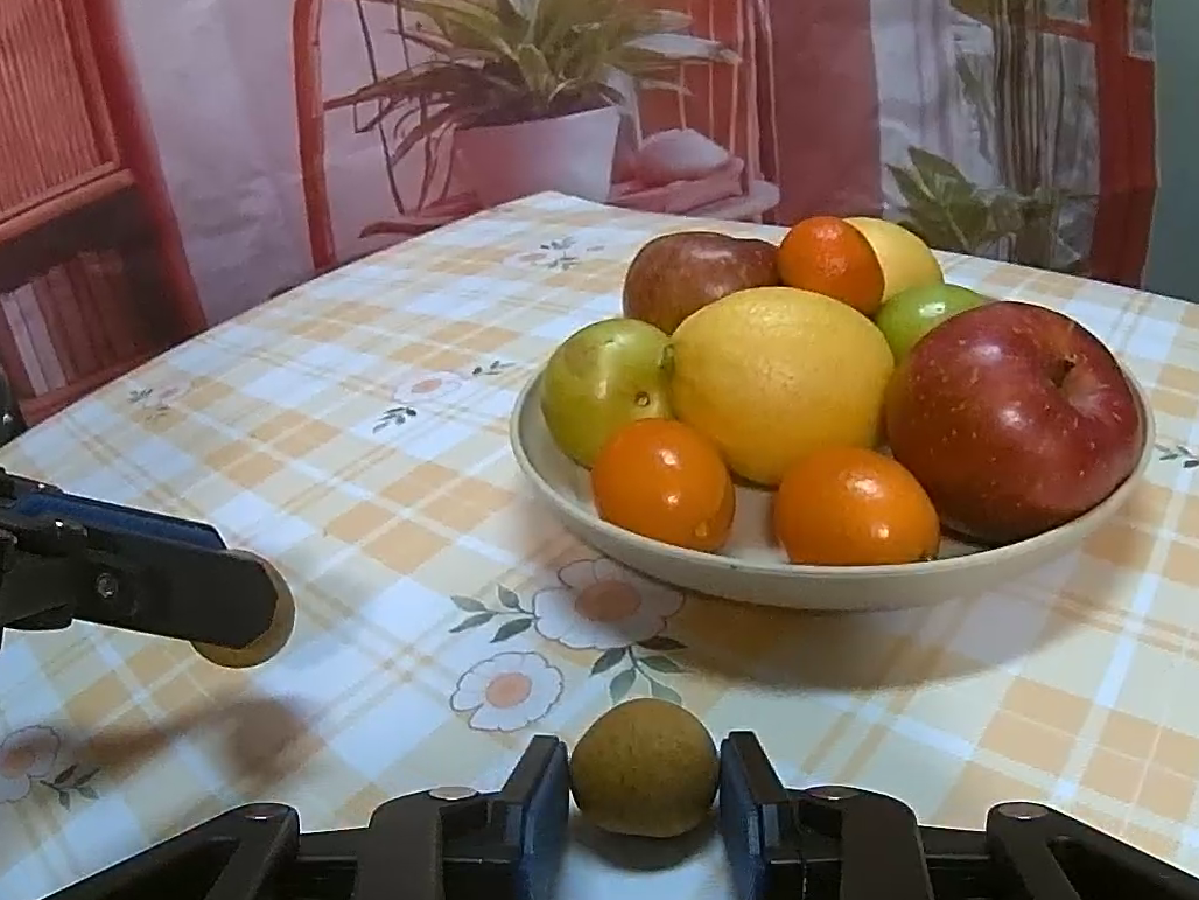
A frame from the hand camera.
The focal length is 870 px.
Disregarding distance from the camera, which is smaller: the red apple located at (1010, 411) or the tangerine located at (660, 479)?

The tangerine.

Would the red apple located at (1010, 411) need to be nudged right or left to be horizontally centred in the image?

Left.

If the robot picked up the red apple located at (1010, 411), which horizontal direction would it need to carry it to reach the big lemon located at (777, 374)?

Left.

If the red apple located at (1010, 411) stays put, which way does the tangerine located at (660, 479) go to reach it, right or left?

Right.

